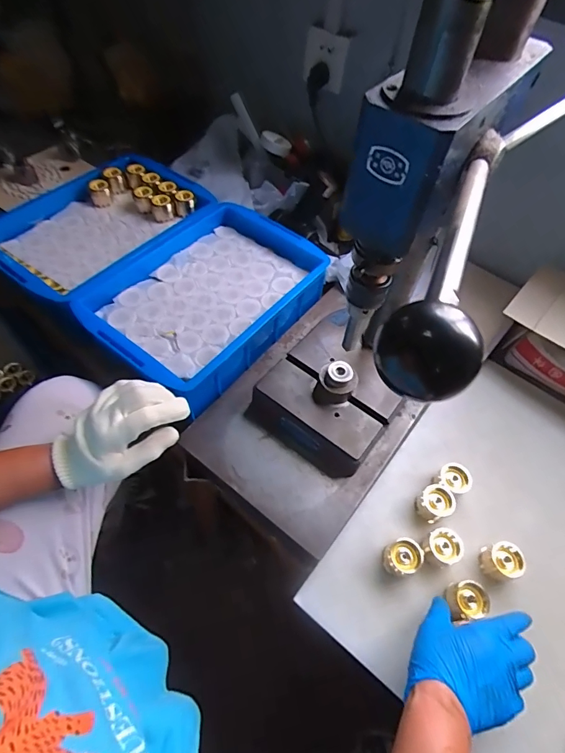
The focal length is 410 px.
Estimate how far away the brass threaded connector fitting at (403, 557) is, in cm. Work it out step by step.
Edge pixels: (382, 557), (424, 557)
Actual span ≈ 5.2 cm
Apparent span = 424 - 382 = 42 px
Depth = focal length · actual span / apparent span = 410 · 5.2 / 42 = 50.8 cm
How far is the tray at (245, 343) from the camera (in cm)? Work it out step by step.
Edge pixels: (129, 367), (278, 223)
Actual span ≈ 33.6 cm
Apparent span = √((278 - 129)² + (367 - 223)²) = 207 px
Depth = focal length · actual span / apparent span = 410 · 33.6 / 207 = 66.6 cm
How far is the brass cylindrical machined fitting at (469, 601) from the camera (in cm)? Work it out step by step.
Edge pixels: (445, 599), (489, 599)
Actual span ≈ 5.2 cm
Apparent span = 489 - 445 = 44 px
Depth = focal length · actual span / apparent span = 410 · 5.2 / 44 = 48.5 cm
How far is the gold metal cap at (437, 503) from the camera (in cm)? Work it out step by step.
Edge pixels: (414, 503), (456, 503)
Actual span ≈ 5.4 cm
Apparent span = 456 - 414 = 42 px
Depth = focal length · actual span / apparent span = 410 · 5.4 / 42 = 52.7 cm
